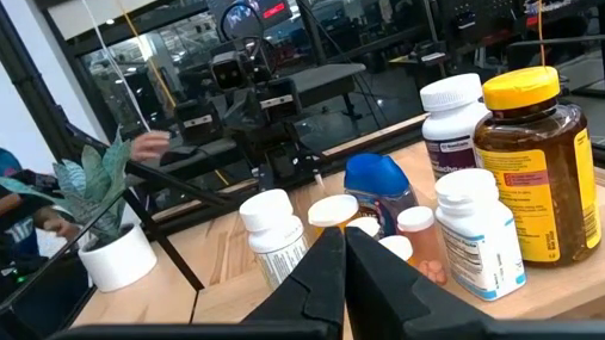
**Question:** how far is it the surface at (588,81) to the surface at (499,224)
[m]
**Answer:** Around 3.68 m

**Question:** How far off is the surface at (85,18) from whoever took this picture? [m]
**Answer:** Around 3.22 m

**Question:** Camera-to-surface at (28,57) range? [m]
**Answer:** Around 0.64 m

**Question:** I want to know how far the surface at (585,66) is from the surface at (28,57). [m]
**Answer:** Around 4.12 m

